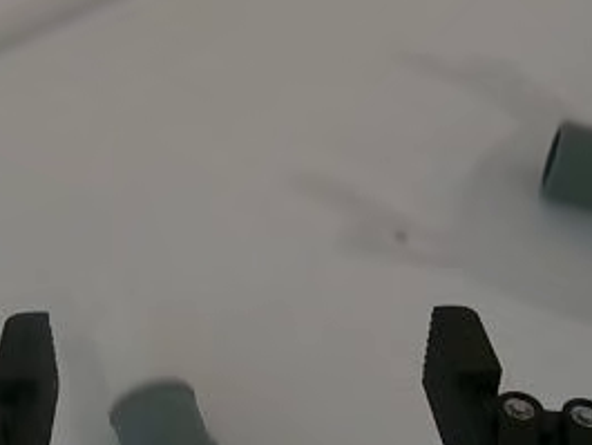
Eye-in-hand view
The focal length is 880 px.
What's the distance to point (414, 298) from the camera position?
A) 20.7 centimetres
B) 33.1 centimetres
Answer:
B)
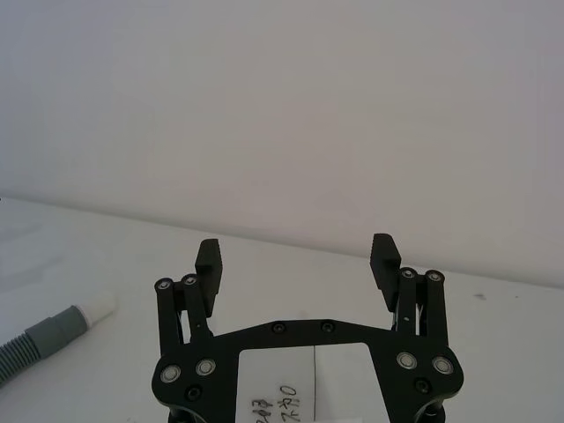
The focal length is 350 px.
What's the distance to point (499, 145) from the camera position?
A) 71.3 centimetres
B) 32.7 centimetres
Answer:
B)
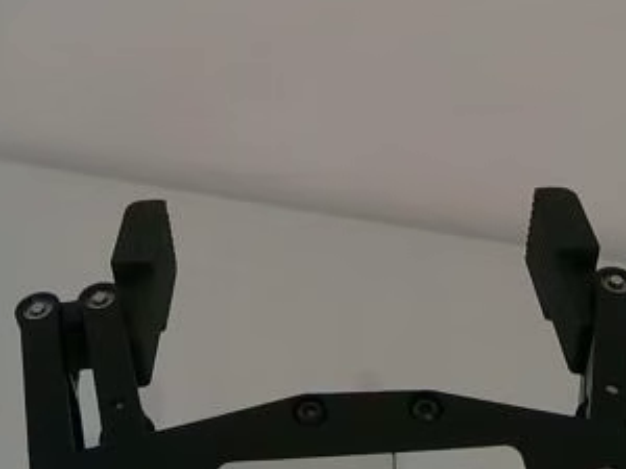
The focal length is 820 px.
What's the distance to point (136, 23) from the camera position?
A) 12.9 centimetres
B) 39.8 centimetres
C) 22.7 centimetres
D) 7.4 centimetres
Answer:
B)
